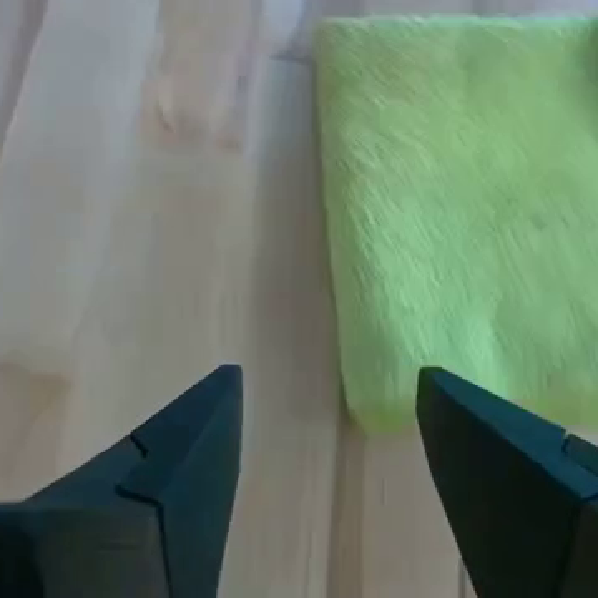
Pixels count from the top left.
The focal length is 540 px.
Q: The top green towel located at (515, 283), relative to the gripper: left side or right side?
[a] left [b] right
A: [b]
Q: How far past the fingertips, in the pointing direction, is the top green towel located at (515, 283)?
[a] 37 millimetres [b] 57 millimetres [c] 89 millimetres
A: [c]
